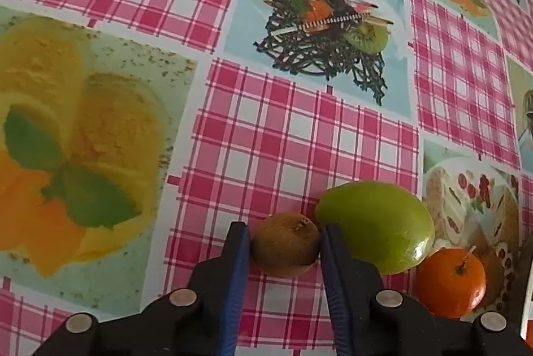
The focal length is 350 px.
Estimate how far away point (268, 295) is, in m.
0.134
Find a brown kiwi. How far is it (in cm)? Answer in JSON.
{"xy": [285, 243], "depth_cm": 12.0}
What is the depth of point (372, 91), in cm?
18.9
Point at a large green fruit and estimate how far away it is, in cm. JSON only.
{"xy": [376, 227], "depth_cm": 12.8}
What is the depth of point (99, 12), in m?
0.141
